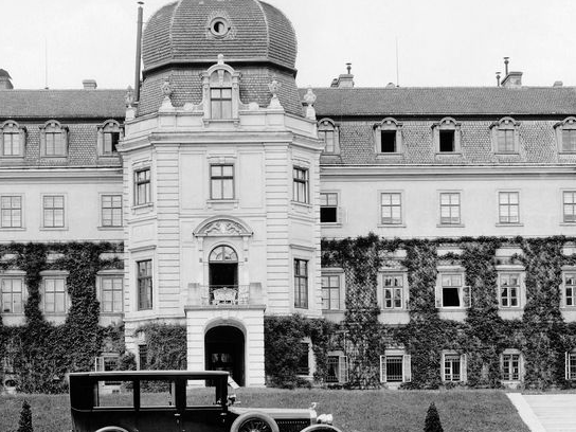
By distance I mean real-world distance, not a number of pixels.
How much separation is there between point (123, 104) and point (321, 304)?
10.4 m

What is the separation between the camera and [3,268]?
48.6 meters

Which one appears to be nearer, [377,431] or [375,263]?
[377,431]

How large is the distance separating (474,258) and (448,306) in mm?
1913

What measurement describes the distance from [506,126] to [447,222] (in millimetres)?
4083

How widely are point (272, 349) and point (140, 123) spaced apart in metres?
8.68

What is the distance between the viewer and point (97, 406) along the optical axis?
76.4 feet

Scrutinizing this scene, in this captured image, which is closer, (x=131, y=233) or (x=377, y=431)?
(x=377, y=431)

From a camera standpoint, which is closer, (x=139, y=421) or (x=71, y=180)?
(x=139, y=421)

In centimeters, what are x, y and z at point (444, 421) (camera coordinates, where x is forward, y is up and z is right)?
(3630, -525, 397)

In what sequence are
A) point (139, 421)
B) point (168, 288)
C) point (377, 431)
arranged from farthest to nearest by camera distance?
point (168, 288) > point (377, 431) > point (139, 421)

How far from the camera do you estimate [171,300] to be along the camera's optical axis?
4510cm

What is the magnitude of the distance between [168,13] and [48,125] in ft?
20.6

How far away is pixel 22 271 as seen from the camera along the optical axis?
159 feet

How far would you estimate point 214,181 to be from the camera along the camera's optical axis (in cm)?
4574

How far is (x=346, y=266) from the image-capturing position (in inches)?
1936

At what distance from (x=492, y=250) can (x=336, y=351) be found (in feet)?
21.7

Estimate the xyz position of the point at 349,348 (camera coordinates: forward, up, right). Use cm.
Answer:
(4847, -454, 211)

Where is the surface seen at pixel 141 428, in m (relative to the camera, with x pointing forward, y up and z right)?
(23.07, -3.48, -2.40)

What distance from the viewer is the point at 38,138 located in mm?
49732

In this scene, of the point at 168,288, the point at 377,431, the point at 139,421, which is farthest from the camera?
the point at 168,288

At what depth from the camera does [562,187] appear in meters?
50.0

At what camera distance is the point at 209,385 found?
78.5 ft
